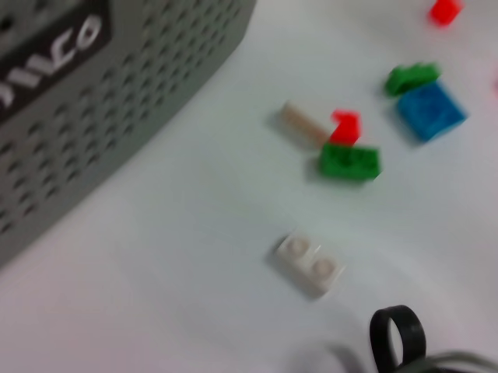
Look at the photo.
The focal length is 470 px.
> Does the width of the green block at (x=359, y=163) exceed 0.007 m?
Yes.
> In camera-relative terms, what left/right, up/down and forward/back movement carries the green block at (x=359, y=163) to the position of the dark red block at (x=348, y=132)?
Left 0.004 m / up 0.018 m / forward 0.008 m.
